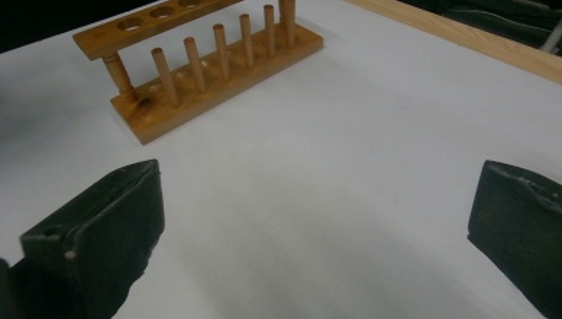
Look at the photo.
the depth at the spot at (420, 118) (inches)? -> About 11.9 in
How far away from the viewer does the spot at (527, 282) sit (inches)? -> About 2.8 in
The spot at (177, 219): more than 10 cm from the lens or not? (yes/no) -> Yes
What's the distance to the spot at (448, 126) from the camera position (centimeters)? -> About 29.3 cm
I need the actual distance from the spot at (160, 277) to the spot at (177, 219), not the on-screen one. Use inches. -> About 1.7 in
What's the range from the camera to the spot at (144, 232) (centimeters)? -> About 7.6 cm
